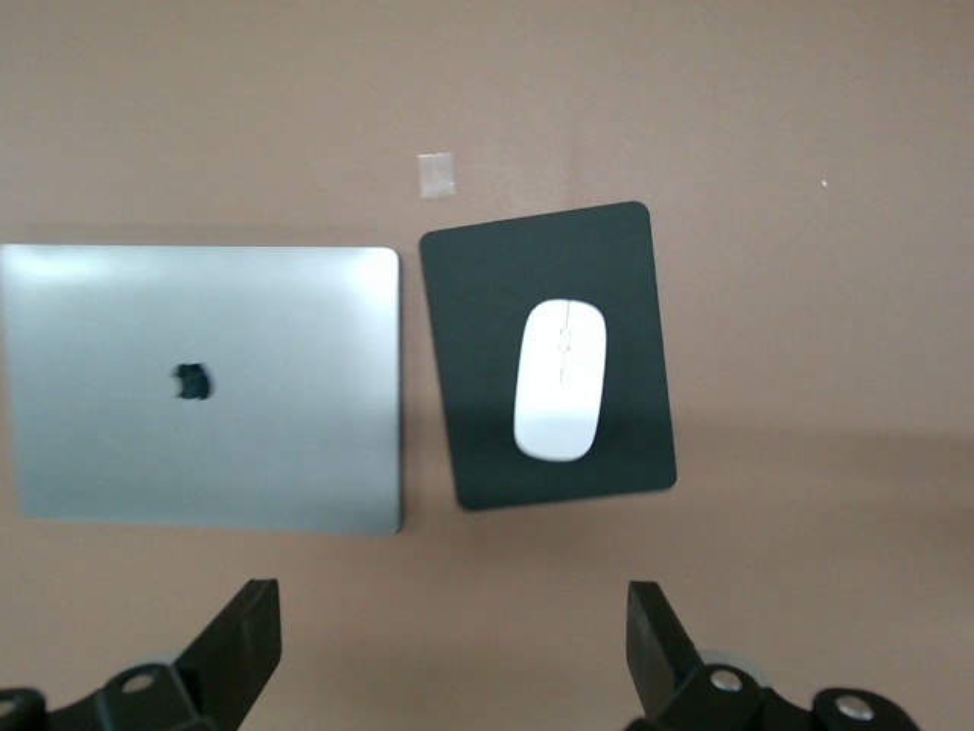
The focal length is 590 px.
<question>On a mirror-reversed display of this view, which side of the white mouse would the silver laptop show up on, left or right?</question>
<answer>Right</answer>
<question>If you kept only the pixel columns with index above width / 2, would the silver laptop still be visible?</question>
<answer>No</answer>
